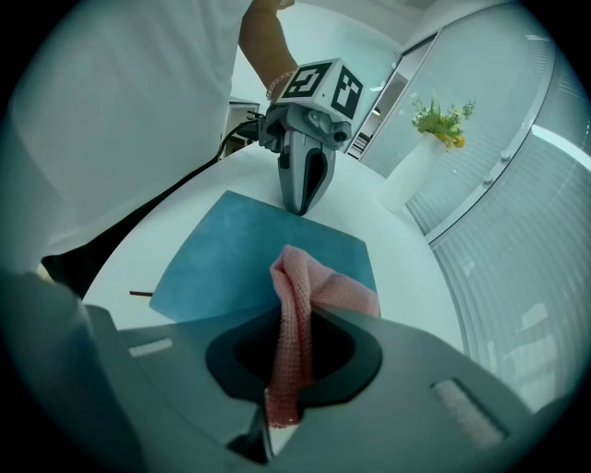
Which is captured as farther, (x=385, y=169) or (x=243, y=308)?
(x=385, y=169)

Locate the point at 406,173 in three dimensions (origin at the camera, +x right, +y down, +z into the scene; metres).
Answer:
(0.299, -0.162, 0.304)

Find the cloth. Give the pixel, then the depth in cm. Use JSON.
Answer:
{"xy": [305, 287], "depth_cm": 9.6}

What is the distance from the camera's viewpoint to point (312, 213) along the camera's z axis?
0.710 ft

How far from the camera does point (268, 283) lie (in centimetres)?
11.5

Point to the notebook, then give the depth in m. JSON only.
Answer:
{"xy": [250, 254], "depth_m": 0.127}

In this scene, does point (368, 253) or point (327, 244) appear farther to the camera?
point (368, 253)

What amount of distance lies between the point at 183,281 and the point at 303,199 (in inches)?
6.19

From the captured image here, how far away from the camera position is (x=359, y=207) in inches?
11.72

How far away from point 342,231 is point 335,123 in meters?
0.155

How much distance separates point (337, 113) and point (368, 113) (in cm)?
231.0

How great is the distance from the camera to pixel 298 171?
16.1 centimetres

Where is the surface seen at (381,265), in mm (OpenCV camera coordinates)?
(136, 52, 199)

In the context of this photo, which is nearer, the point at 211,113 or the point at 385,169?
the point at 211,113

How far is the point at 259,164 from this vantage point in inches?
10.26

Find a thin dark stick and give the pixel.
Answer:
(141,294)

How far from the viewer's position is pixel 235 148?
7.011ft

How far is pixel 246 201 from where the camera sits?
0.168 meters

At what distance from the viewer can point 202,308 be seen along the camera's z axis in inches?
3.29

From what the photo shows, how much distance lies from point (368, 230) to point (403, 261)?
93 millimetres
